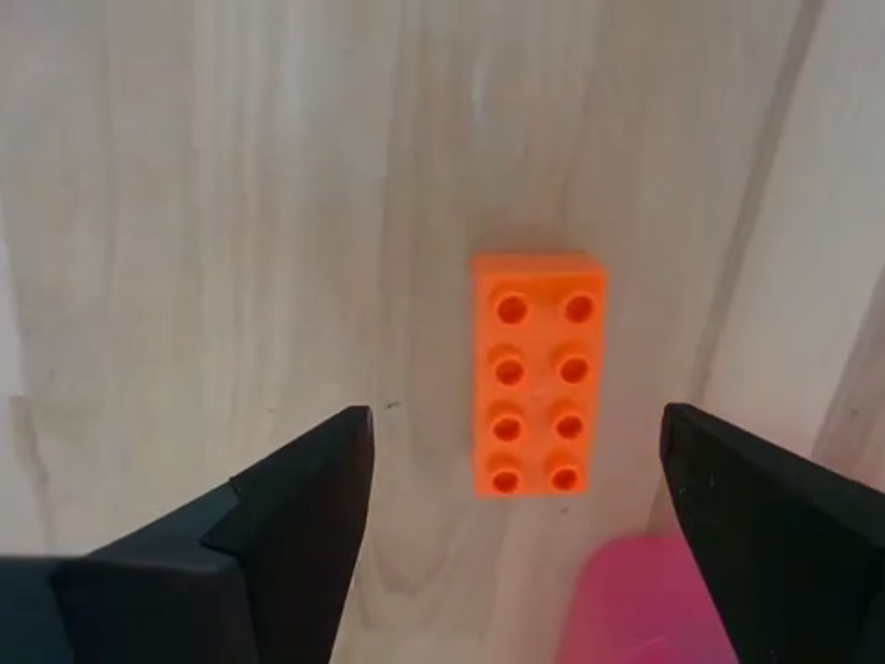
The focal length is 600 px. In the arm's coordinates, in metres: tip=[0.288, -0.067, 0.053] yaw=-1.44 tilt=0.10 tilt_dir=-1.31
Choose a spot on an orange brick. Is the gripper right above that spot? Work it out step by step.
Orange brick: pixel (539, 375)
Spot straight below the gripper: (488, 364)
Error right in the picture ≈ 0.013 m
Error up in the picture ≈ -0.003 m
Picture right, in the arm's axes = (cos(yaw), sin(yaw)) = (cos(-1.44), sin(-1.44)) = (0.130, -0.991)
Picture up, in the arm's axes = (-sin(yaw), cos(yaw)) = (0.991, 0.130)
Move = error right × picture right + error up × picture up = 0.013 × (0.130, -0.991) + (-0.003) × (0.991, 0.130) = (-0.001, -0.013) m
Goal = tip + move = (0.288, -0.067) + (-0.001, -0.013) = (0.287, -0.080) m
Length of the move = √((-0.001)² + (-0.013)²) = 0.013 m
Lined up (within 0.02 m)? 0.013 < 0.02, so yes
